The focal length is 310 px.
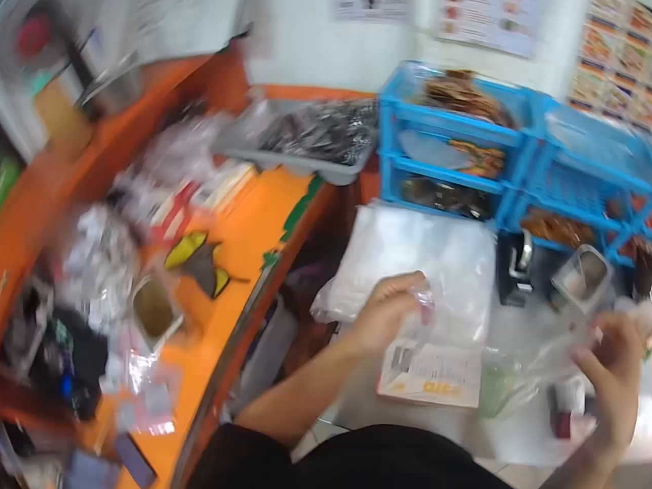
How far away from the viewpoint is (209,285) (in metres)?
0.736

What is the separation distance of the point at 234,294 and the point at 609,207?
0.961 metres

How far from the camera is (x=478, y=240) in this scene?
616 millimetres

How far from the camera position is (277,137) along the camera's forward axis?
94.0 cm

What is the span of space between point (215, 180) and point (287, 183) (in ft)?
0.706

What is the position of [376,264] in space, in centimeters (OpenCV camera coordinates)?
(10.2, 4.1, 62.8)

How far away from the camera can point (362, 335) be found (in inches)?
12.83

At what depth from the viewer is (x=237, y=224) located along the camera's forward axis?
842 millimetres

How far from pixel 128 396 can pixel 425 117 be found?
3.091ft

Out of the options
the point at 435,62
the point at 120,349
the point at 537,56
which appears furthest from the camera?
the point at 120,349

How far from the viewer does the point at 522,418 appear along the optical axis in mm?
457

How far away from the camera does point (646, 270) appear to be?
490 millimetres

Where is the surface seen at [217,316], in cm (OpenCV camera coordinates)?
(-26.6, 16.8, 70.7)

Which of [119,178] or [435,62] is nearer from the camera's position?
[435,62]

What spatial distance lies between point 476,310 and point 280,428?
42.3cm

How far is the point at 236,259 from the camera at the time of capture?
770 mm

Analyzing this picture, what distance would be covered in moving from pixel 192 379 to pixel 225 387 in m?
0.086

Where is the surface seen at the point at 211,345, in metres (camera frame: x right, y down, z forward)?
(-0.268, 0.225, 0.659)

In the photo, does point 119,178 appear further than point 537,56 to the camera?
Yes

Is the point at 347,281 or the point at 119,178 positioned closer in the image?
the point at 347,281

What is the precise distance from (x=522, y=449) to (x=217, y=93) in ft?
4.610

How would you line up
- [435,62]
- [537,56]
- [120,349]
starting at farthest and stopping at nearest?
[120,349] → [435,62] → [537,56]

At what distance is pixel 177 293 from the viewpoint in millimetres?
747
